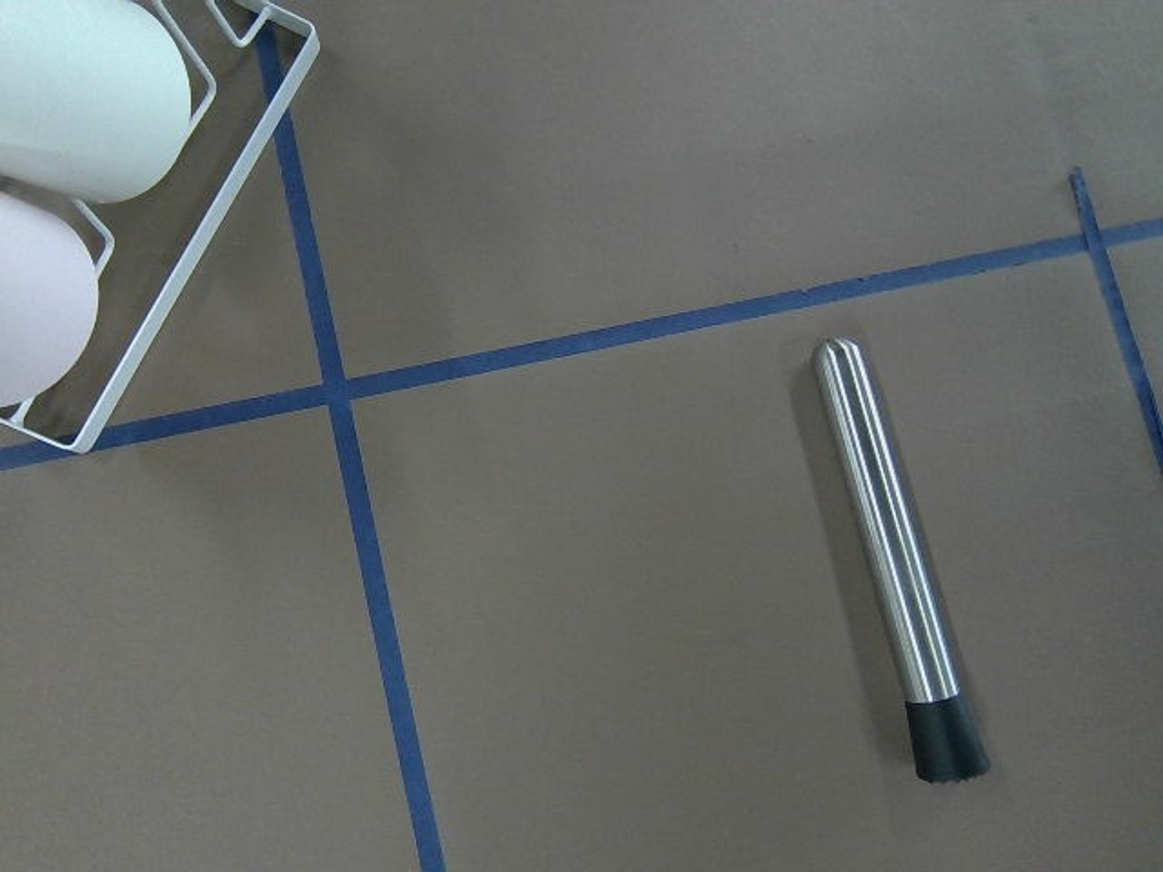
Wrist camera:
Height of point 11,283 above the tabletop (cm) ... 12.1
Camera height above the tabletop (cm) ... 39.3
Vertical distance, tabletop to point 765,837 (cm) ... 0.0
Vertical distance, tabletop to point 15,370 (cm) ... 10.2
